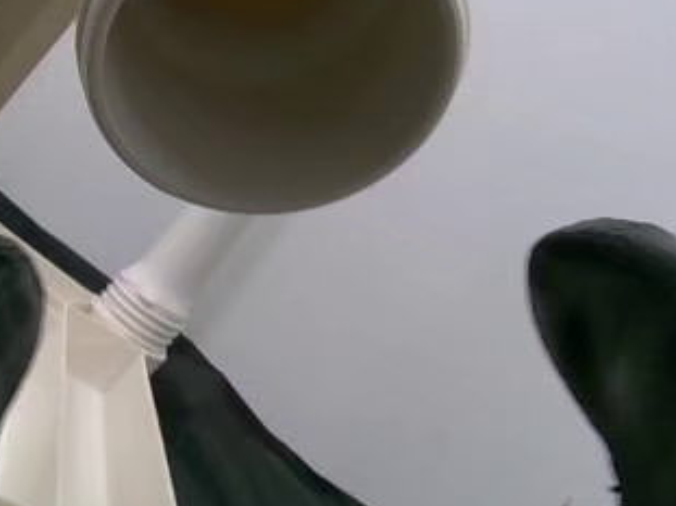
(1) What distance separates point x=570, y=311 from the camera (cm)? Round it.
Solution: about 10 centimeters
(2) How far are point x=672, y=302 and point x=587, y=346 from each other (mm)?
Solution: about 17 millimeters
